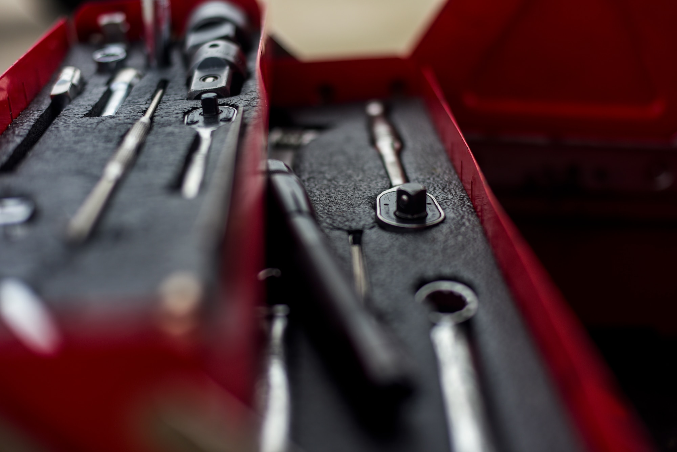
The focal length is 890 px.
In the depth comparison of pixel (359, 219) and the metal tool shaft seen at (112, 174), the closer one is the metal tool shaft seen at (112, 174).
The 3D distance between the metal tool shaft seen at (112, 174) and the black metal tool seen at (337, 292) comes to 13 cm.
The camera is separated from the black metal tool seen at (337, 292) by 43 cm.
